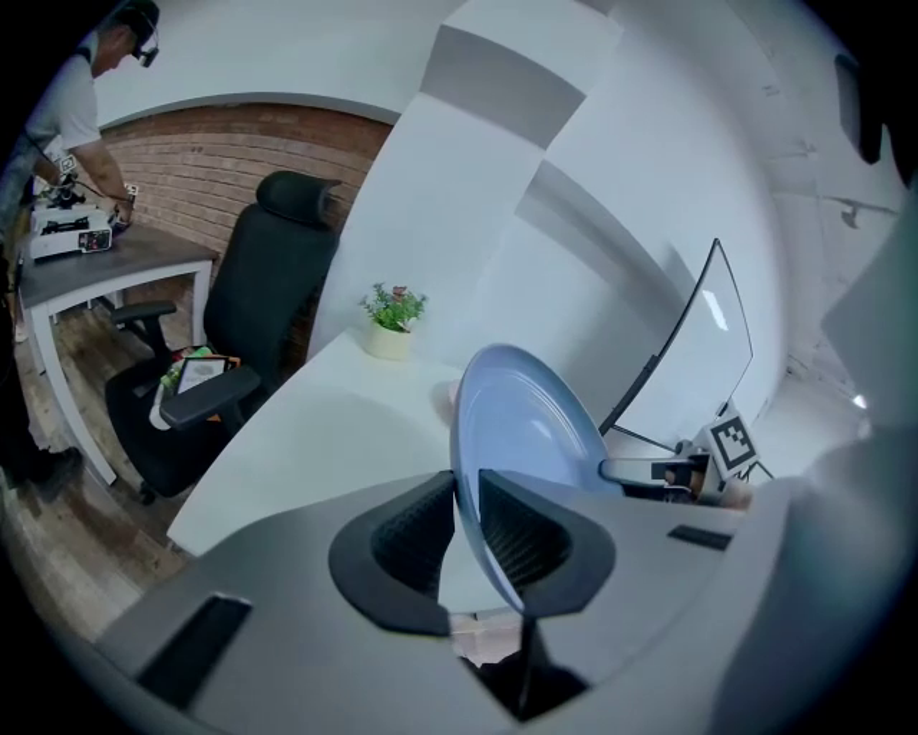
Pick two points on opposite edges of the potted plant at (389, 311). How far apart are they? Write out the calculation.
Actual size: about 17.9 cm
Opposite edges: (375, 354), (399, 285)
Size in the image = sqrt((399 - 375)^2 + (354 - 285)^2) = 73 px
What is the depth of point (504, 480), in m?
0.094
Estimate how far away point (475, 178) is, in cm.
47.7
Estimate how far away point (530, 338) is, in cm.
89.0
